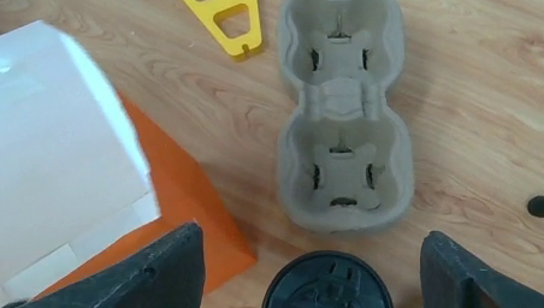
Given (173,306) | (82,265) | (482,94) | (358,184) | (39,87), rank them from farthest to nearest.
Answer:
(482,94) > (358,184) > (39,87) > (82,265) > (173,306)

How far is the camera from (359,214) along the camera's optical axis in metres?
0.384

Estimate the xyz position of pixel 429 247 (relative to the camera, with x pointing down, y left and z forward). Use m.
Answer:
(0.024, -0.041, 0.129)

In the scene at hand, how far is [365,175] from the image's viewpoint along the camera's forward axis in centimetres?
43.1

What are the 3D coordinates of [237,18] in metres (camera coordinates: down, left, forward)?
(-0.137, 0.033, 0.539)

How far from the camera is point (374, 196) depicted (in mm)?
425

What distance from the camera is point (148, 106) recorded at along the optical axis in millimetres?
526

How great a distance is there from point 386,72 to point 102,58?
294mm

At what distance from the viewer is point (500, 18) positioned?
502 mm

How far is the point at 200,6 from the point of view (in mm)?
532

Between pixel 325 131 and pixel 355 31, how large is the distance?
0.351ft

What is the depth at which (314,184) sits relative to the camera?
435 mm

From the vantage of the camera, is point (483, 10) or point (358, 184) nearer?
point (358, 184)

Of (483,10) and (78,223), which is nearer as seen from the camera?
(78,223)

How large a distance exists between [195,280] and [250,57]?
1.333 ft

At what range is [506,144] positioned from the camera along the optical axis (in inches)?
18.30

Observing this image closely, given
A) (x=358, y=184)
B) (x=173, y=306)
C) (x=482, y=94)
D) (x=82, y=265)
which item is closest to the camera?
(x=173, y=306)

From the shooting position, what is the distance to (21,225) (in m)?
0.225

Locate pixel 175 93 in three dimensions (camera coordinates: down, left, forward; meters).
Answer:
(-0.059, 0.093, 0.526)

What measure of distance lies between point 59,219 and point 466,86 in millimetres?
393

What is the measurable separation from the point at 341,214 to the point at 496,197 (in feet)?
0.547

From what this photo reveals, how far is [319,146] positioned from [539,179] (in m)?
0.208

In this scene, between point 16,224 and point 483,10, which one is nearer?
point 16,224
